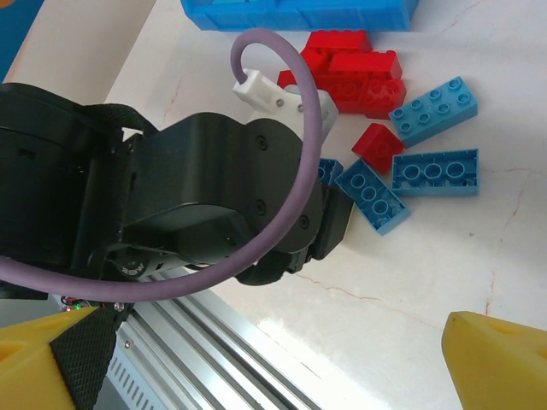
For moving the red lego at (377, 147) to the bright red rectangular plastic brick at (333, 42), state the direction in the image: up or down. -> up
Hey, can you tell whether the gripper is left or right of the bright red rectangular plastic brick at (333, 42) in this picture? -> left
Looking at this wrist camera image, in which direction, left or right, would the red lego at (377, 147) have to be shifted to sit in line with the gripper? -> left
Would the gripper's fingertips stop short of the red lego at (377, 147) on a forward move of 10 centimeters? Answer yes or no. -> yes
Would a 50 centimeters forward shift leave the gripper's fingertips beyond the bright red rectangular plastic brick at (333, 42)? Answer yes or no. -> yes
